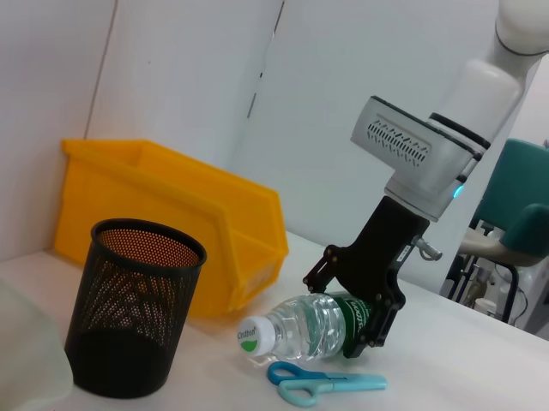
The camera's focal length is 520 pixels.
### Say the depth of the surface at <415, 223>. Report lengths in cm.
Approximately 49.0 centimetres

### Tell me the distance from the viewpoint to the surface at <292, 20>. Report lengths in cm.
Approximately 85.1 centimetres

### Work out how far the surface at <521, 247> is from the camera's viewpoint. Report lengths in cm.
Approximately 133.4 centimetres

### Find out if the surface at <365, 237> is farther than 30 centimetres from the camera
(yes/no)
Yes

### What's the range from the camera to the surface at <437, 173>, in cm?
Approximately 45.4 centimetres

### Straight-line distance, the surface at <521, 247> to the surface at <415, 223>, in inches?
Approximately 38.7 inches

